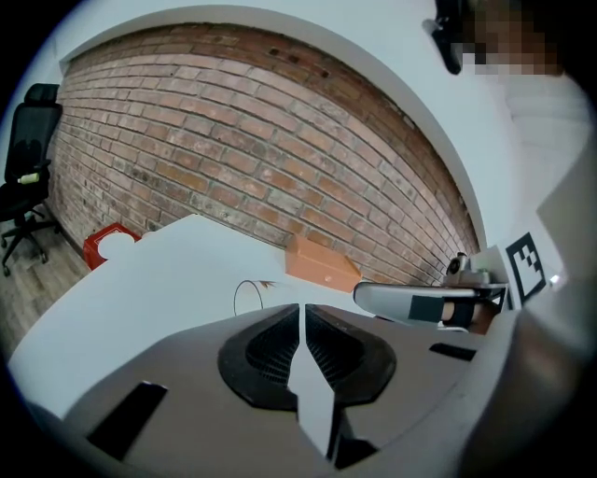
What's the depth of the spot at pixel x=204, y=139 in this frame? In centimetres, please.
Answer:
Roughly 32.9 cm from the viewpoint.
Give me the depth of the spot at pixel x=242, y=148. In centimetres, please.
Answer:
36.0 cm or so.
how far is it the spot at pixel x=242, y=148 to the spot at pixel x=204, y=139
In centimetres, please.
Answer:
It comes to 12.7 cm.
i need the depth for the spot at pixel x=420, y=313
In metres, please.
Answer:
Around 0.081 m.
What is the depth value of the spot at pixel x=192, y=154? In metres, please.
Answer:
Approximately 0.338 m.
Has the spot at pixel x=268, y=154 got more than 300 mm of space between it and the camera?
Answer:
Yep
